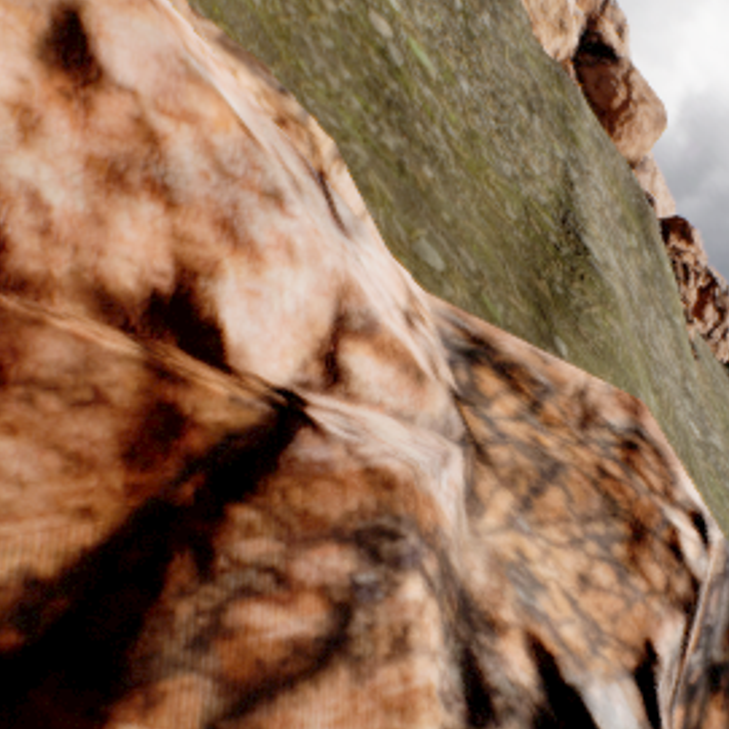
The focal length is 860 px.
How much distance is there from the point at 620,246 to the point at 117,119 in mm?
45465

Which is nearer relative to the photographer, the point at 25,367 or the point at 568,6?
the point at 25,367

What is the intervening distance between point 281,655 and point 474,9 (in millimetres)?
47876

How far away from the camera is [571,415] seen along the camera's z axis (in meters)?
7.88

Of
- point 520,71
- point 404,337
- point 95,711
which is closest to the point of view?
point 95,711

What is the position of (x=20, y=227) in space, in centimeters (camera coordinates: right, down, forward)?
(-153, -62, 452)

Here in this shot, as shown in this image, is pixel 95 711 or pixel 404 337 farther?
pixel 404 337

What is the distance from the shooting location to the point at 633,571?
6.71 meters

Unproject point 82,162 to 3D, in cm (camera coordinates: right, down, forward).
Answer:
(-130, -96, 467)

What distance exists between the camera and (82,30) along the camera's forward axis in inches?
182

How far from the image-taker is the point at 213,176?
512 centimetres

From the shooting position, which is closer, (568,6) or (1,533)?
(1,533)

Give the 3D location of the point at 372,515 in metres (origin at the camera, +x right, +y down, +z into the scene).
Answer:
(0.08, 0.86, 4.92)

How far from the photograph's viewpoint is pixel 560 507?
6784 millimetres

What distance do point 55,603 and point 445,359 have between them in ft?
13.1

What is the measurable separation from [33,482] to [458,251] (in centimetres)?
2403

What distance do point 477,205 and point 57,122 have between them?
92.4 ft

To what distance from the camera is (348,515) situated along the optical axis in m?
4.87

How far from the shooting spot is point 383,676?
4679 mm

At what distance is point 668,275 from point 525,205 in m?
22.5

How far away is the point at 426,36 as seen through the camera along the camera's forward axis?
3823 cm

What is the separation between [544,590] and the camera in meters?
6.10

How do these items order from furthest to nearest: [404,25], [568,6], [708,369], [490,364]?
[568,6] → [708,369] → [404,25] → [490,364]
